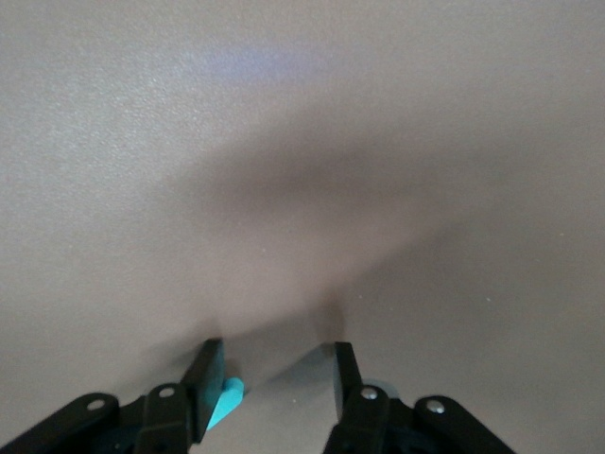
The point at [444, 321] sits 16.3 centimeters from the camera.
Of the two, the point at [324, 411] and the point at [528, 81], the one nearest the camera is the point at [528, 81].
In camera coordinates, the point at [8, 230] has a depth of 13.8 centimeters.
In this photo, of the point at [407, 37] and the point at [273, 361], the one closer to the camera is the point at [407, 37].
